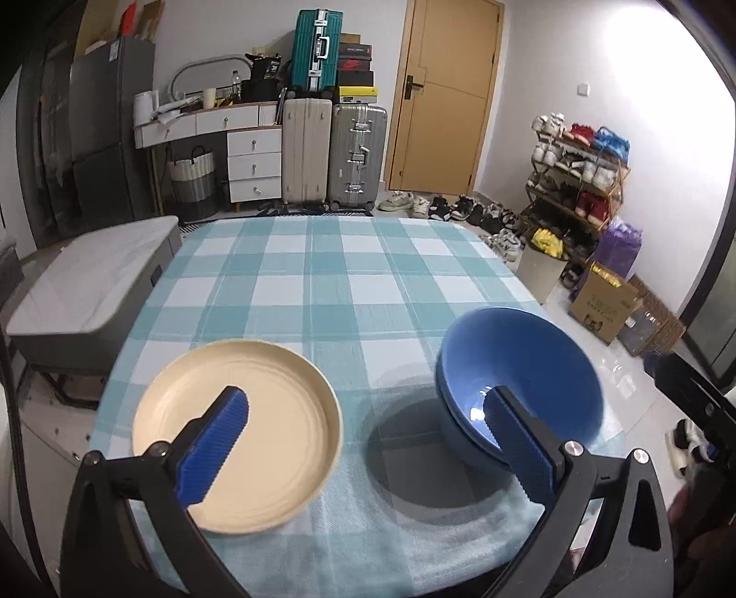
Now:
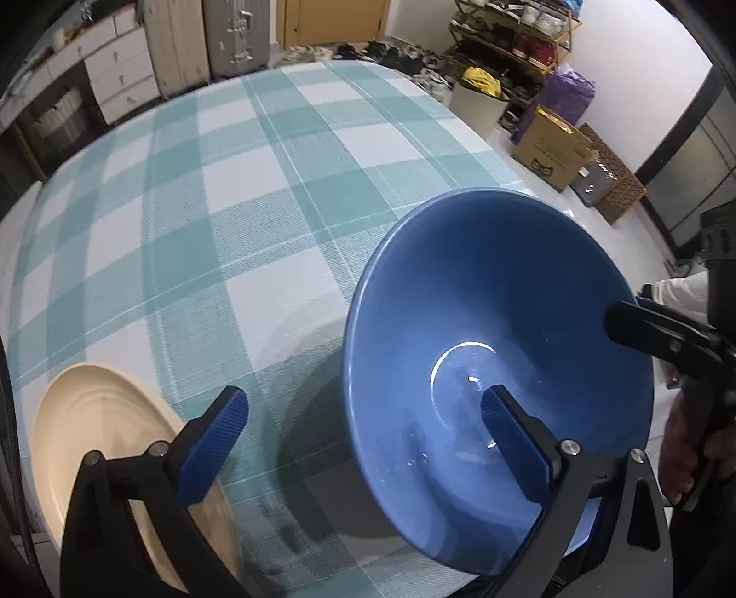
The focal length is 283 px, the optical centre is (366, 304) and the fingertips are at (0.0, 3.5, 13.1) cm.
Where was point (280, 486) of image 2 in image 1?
[366, 451]
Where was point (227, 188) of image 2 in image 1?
[365, 292]
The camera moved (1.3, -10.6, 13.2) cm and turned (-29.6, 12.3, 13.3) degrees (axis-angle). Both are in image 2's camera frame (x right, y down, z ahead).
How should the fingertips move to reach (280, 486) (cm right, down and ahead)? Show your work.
Same point in image 1: (366, 451)
Lens distortion: too large to triangulate
Depth by eye ≈ 14.2 cm
Right of the camera ≈ -5.2 cm
Down from the camera ≈ 11.2 cm
Offset = (right, down, depth) - fingertips = (-5.2, 11.2, 14.2) - (0.0, 3.5, 13.1) = (-5.2, 7.7, 1.1) cm
If I closed now, would that point be between the fingertips? no
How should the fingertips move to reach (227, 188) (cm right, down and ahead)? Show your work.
Same point in image 1: (365, 292)
Lens distortion: too large to triangulate
Depth by eye ≈ 22.4 cm
Right of the camera ≈ -12.9 cm
Down from the camera ≈ -10.8 cm
Offset = (right, down, depth) - fingertips = (-12.9, -10.8, 22.4) - (0.0, 3.5, 13.1) = (-12.9, -14.3, 9.3) cm
If I closed now, would that point be between the fingertips? no
